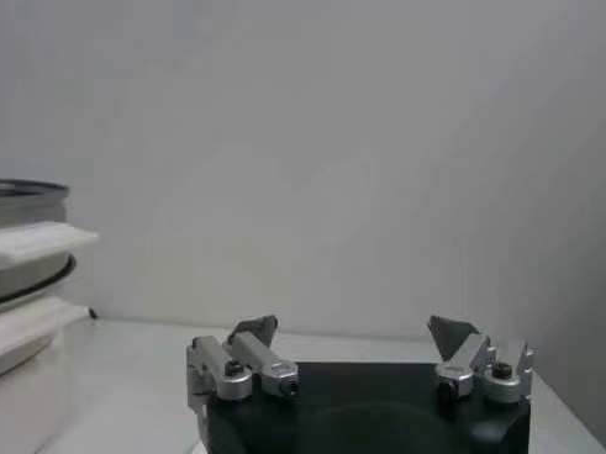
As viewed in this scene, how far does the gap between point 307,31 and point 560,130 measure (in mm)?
357

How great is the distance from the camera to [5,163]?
638 millimetres

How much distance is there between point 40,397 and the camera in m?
0.352

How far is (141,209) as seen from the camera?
615 millimetres

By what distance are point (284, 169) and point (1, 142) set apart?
428 mm

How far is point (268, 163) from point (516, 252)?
366 millimetres

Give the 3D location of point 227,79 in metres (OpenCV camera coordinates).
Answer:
(-0.103, -0.203, 0.567)

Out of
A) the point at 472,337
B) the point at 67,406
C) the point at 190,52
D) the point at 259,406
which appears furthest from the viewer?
the point at 190,52

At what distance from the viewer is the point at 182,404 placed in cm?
44.1

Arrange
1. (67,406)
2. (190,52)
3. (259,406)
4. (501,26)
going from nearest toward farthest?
(259,406), (67,406), (501,26), (190,52)

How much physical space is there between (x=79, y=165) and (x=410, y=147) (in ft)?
1.577

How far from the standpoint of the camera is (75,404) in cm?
43.5

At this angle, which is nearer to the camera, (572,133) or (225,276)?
(572,133)

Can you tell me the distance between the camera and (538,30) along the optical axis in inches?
19.10

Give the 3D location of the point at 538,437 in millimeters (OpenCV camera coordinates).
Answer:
(242, 216, 392)

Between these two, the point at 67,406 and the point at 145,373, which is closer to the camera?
the point at 67,406

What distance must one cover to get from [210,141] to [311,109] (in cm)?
15.1

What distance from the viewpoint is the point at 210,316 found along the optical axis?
2.053ft

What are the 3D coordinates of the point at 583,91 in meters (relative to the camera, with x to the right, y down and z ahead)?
(0.359, -0.173, 0.487)

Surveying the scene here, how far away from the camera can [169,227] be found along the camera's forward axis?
613mm

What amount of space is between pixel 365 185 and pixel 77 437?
1.383 feet

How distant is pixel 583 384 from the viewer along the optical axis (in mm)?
553

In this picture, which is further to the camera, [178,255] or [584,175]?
[178,255]
